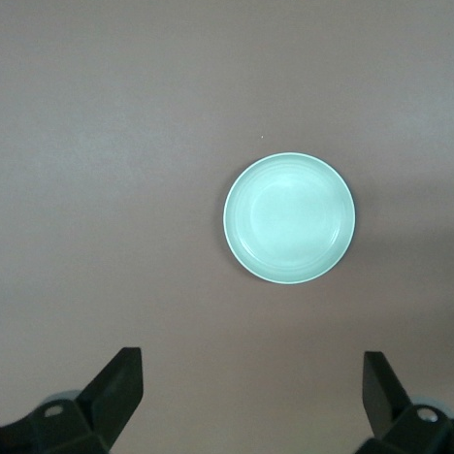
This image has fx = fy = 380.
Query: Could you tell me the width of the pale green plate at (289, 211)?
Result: About 18.2 centimeters.
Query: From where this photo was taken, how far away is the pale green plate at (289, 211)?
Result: About 53.2 centimeters.
